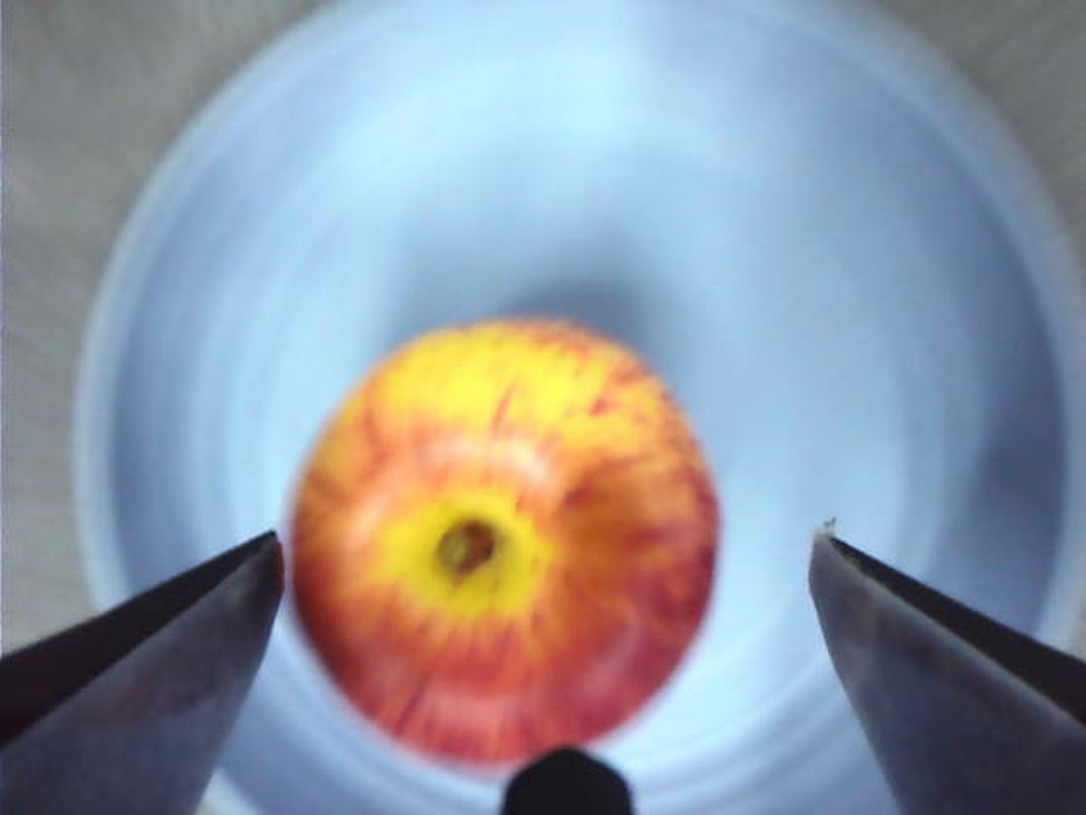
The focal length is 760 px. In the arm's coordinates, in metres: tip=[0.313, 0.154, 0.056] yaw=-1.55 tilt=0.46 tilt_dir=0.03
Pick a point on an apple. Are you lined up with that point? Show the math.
Apple: at (503, 535)
Spot straight below the gripper: (555, 553)
Gap right in the image ≈ -0.008 m
Gap up in the image ≈ 0.005 m
Image right, in the arm's axes = (cos(yaw), sin(yaw)) = (cos(-1.55), sin(-1.55)) = (0.021, -1.000)
Image up, in the arm's axes = (-sin(yaw), cos(yaw)) = (1.000, 0.021)
Move = gap right × image right + gap up × image up = -0.008 × (0.021, -1.000) + 0.005 × (1.000, 0.021) = (0.005, 0.008) m
Target = tip + move = (0.313, 0.154) + (0.005, 0.008) = (0.318, 0.162) m
Distance to move = √(0.005² + 0.008²) = 0.009 m
Lined up (within 0.02 m)? 0.009 < 0.02, so yes
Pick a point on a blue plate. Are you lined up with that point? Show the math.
Blue plate: at (815, 221)
Spot straight below the gripper: (555, 553)
Gap right in the image ≈ 0.059 m
Gap up in the image ≈ 0.072 m
Image right, in the arm's axes = (cos(yaw), sin(yaw)) = (cos(-1.55), sin(-1.55)) = (0.021, -1.000)
Image up, in the arm's axes = (-sin(yaw), cos(yaw)) = (1.000, 0.021)
Move = gap right × image right + gap up × image up = 0.059 × (0.021, -1.000) + 0.072 × (1.000, 0.021) = (0.073, -0.057) m
Target = tip + move = (0.313, 0.154) + (0.073, -0.057) = (0.386, 0.097) m
Distance to move = √(0.073² + (-0.057)²) = 0.093 m
Lined up (within 0.02 m)? 0.093 ≥ 0.02, so no
